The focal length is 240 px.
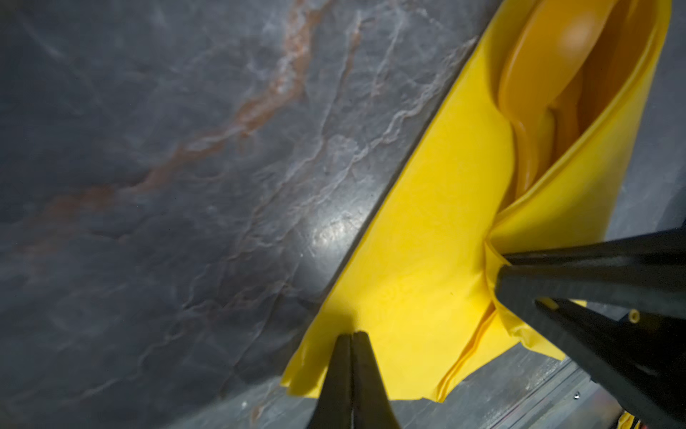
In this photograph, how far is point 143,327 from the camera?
0.222 feet

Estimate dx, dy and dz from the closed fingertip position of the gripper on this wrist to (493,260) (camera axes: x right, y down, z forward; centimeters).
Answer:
(6.9, -2.9, 1.8)

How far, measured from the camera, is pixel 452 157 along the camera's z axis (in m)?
0.09

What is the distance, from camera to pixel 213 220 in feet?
0.22

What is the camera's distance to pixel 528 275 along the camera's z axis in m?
0.10

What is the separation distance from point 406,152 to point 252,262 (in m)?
0.06

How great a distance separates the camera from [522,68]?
84 mm

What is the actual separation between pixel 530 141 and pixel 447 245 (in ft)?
0.17

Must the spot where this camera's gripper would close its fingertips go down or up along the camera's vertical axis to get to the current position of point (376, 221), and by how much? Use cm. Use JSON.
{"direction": "up", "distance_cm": 4.7}

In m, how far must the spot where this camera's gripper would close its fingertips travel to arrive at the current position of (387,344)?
0.03

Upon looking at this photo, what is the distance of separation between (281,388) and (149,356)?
0.05 m

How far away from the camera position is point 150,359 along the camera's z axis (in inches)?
2.81

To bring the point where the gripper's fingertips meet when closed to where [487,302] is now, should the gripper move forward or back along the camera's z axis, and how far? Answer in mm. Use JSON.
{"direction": "forward", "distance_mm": 36}

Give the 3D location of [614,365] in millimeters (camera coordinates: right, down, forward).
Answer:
(101, 55, 91)

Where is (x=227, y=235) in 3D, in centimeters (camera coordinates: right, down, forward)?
(-3.4, 0.6, 6.9)

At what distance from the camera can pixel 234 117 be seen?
0.06 m

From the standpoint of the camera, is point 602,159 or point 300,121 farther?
point 602,159

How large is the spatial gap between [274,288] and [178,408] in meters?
0.05

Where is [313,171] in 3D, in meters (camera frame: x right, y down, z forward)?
(-0.010, -0.011, 0.073)

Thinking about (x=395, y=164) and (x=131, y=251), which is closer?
(x=131, y=251)

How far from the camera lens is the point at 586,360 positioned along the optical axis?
0.10 metres

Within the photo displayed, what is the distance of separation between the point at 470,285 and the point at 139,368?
0.434 ft

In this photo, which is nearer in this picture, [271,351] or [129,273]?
[129,273]

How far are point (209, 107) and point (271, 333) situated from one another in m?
0.07

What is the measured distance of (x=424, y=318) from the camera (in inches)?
4.50
